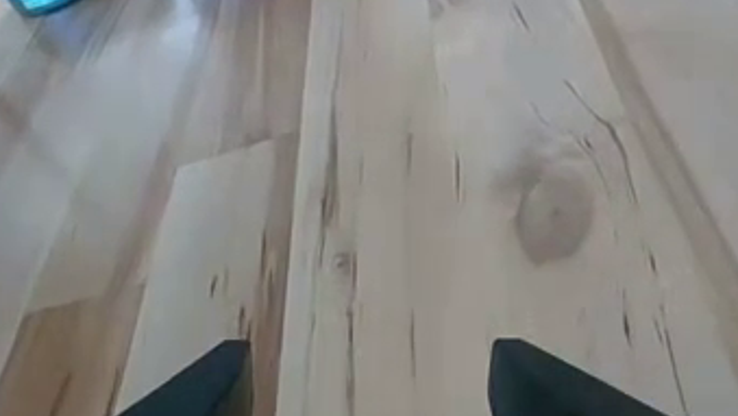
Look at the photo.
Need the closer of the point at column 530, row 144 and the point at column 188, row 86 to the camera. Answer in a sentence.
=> The nearer to the camera, of the point at column 530, row 144 and the point at column 188, row 86, is the point at column 530, row 144.
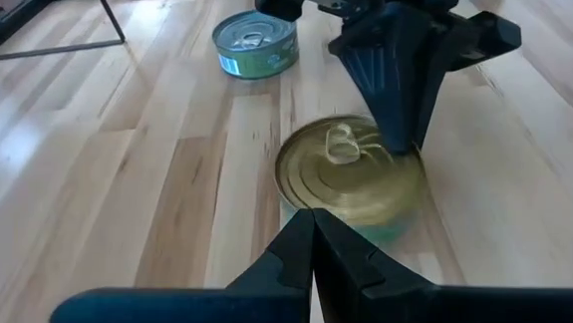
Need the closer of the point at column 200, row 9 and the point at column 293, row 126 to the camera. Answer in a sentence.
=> The nearer to the camera, of the point at column 200, row 9 and the point at column 293, row 126, is the point at column 293, row 126.
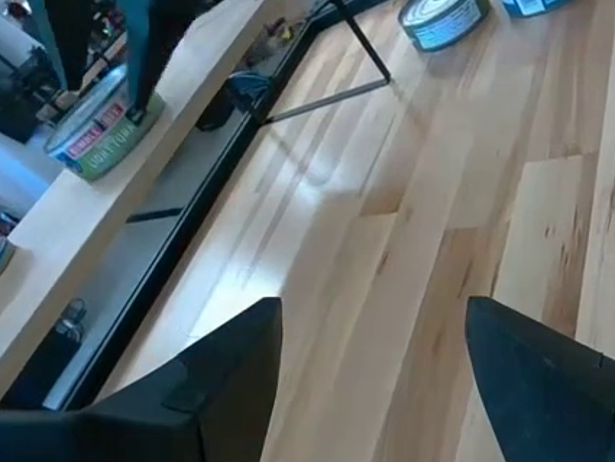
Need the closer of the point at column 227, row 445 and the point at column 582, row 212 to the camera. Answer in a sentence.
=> The nearer to the camera, of the point at column 227, row 445 and the point at column 582, row 212, is the point at column 227, row 445.
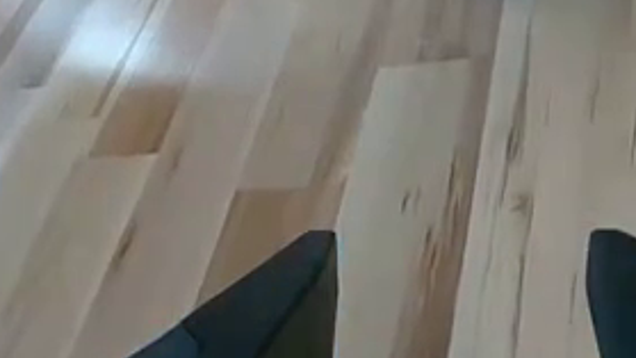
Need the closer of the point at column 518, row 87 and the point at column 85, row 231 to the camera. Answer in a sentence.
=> The nearer to the camera, of the point at column 518, row 87 and the point at column 85, row 231, is the point at column 518, row 87.
